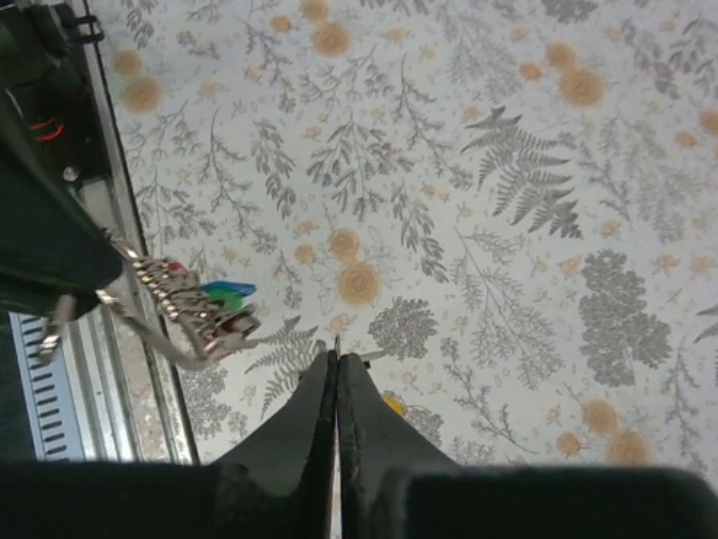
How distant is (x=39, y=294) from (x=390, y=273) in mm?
418

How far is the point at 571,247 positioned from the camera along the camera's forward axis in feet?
1.825

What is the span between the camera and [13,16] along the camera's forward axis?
1.370 ft

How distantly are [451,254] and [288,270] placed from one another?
6.11 inches

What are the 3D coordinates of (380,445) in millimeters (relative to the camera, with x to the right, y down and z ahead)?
(3, 26, 85)

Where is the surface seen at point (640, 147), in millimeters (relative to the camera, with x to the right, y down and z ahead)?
(286, -124, 588)

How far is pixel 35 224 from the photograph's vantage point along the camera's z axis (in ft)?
0.434

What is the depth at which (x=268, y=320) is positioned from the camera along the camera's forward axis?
52.1 cm

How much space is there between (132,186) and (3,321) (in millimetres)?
172

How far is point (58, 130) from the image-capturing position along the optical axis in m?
0.546

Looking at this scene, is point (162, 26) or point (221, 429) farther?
point (162, 26)

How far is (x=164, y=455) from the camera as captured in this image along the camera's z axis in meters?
0.486

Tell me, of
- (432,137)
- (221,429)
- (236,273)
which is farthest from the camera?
(432,137)

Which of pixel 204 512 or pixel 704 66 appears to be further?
pixel 704 66

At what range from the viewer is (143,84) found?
575 mm

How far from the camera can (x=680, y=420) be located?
1.705 feet

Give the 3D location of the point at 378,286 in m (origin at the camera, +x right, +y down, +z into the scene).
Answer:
(0.018, 0.017, 0.535)

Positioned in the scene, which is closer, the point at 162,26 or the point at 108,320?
the point at 108,320

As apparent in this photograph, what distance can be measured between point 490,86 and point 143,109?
35.4 cm

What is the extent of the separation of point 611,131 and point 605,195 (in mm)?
71

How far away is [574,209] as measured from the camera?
0.567 m

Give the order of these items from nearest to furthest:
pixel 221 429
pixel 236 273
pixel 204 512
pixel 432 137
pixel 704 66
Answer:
1. pixel 204 512
2. pixel 221 429
3. pixel 236 273
4. pixel 432 137
5. pixel 704 66

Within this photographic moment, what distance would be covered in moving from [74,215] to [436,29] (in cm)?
54.7
